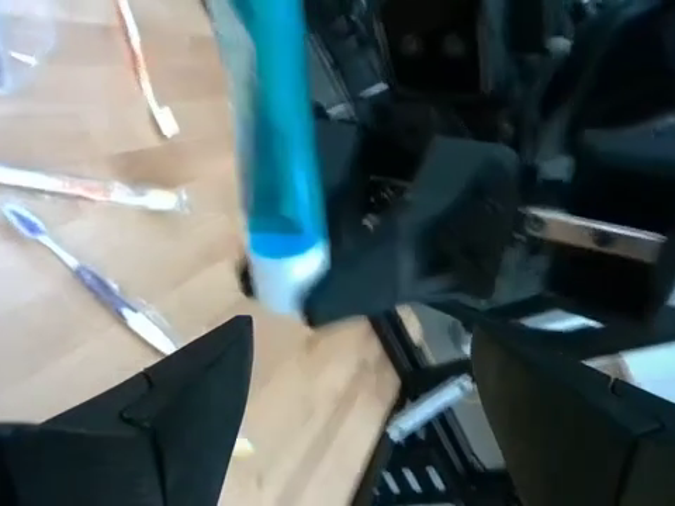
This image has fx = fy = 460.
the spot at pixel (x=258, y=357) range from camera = 0.51m
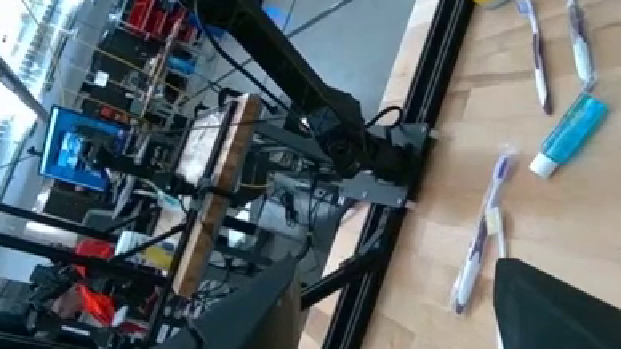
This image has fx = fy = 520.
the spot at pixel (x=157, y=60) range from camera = 5.67m
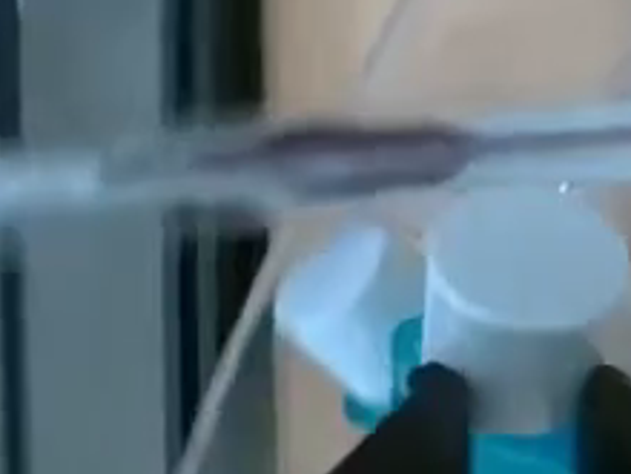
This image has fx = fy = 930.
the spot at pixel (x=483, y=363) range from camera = 0.10m
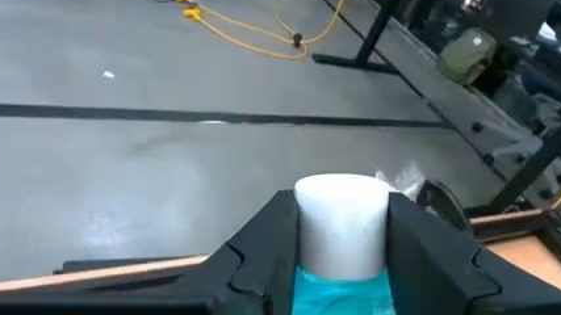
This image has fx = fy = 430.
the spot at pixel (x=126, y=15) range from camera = 2.34m
